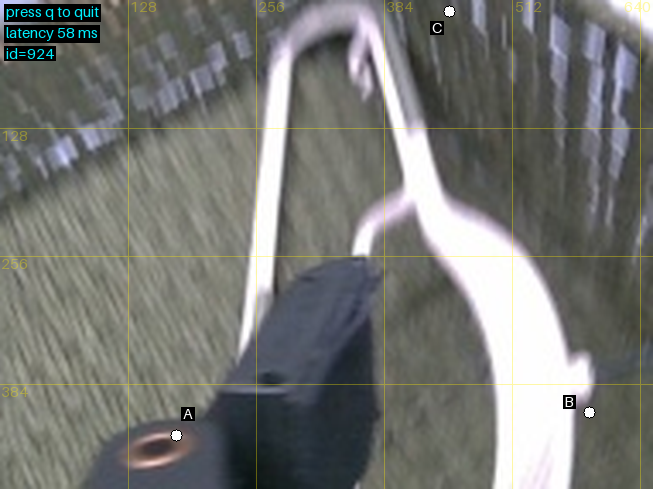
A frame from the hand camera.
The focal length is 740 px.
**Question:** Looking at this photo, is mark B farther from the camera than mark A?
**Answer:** Yep.

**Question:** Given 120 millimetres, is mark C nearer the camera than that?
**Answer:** Nope.

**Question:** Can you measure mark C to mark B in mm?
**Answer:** About 134 millimetres.

